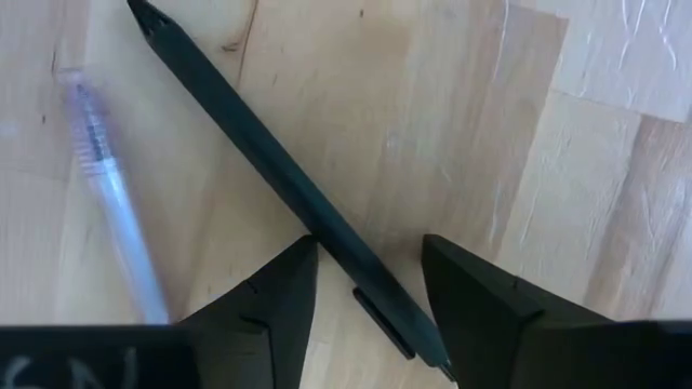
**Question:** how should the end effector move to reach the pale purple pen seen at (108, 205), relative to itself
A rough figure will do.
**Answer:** Left by 84 mm, up by 15 mm, forward by 3 mm

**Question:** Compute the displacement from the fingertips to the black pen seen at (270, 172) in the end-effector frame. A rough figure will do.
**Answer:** Left by 32 mm, up by 26 mm, forward by 2 mm

